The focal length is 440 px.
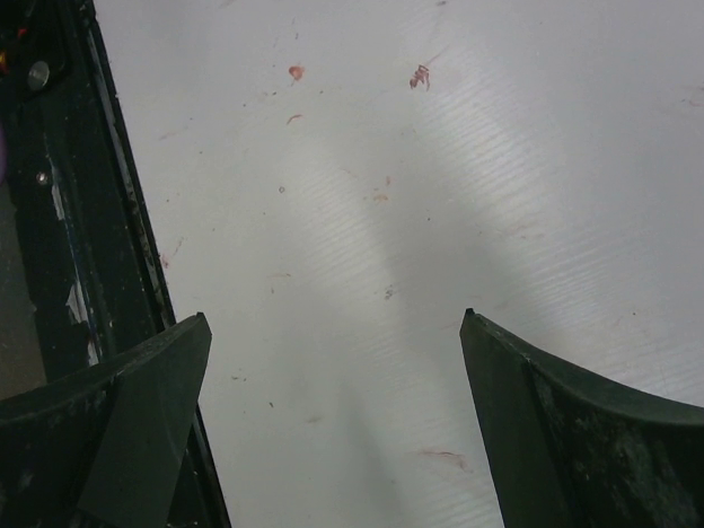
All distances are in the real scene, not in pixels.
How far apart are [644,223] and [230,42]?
1.022 feet

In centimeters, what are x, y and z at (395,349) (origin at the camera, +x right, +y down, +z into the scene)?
(2.6, 5.1, 26.7)

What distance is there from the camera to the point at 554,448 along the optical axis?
8.2cm

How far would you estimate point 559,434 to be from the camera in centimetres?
8.0

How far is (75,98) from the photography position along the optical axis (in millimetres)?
404

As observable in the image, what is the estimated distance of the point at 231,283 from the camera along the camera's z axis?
317 mm

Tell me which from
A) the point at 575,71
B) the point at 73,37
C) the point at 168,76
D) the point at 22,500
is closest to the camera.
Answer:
the point at 22,500

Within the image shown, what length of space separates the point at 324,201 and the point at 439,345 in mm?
120

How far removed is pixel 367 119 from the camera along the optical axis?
292 millimetres

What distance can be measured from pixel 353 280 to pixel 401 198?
2.35 inches

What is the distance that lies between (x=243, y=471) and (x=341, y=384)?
9.4 centimetres

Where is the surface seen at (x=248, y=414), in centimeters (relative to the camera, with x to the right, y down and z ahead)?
(-7.0, 10.2, 29.9)

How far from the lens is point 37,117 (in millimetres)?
418

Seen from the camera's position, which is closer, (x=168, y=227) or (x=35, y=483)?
(x=35, y=483)

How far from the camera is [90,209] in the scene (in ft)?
1.248

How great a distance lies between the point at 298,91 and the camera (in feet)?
1.032

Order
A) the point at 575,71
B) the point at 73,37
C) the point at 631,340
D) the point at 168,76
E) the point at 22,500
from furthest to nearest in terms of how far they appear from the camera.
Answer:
the point at 73,37 → the point at 168,76 → the point at 575,71 → the point at 631,340 → the point at 22,500

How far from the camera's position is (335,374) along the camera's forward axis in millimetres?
279

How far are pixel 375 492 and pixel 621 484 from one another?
0.744ft

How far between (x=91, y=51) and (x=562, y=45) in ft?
1.330

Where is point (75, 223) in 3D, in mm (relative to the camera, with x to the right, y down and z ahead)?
(-242, -35, 385)

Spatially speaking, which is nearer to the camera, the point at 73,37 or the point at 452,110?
the point at 452,110

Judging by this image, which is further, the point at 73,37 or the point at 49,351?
the point at 73,37
